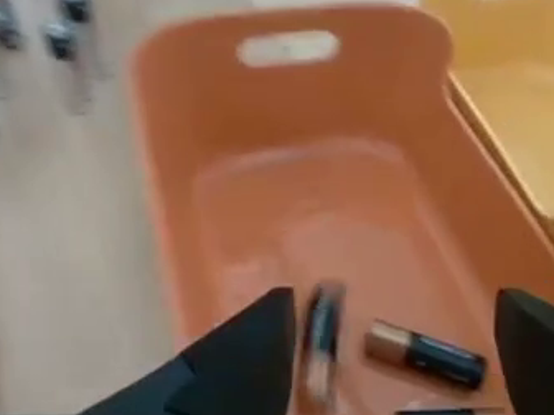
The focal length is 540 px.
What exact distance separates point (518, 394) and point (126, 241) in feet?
0.652

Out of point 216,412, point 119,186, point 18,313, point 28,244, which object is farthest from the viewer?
point 119,186

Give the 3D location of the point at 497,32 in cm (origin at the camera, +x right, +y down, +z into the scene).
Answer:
(13.8, -11.0, 31.9)

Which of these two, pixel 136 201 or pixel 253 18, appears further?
pixel 136 201

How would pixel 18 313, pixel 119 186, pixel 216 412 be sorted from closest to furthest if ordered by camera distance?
pixel 216 412 < pixel 18 313 < pixel 119 186

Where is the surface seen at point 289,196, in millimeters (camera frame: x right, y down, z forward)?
(7, -5, 269)

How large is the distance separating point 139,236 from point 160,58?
0.081 meters

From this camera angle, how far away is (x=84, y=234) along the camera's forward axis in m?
0.255

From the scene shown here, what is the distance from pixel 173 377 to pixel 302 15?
209 mm

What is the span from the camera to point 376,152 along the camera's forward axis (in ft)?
0.950

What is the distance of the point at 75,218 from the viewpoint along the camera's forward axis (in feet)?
0.857

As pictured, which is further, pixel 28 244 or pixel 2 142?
pixel 2 142

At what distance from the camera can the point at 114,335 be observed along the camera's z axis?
0.735ft

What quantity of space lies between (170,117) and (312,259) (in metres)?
0.089

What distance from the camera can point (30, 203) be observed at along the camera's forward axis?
0.267 meters

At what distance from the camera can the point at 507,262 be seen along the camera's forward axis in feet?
0.696

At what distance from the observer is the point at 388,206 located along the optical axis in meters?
0.267

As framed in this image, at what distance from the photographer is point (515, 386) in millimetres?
90

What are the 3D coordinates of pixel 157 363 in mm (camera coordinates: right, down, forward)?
(-46, 61, 217)

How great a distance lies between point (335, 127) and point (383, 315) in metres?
0.109

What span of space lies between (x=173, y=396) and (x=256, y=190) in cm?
20.9

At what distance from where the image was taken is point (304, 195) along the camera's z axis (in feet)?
0.887

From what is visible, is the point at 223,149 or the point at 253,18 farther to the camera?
the point at 223,149
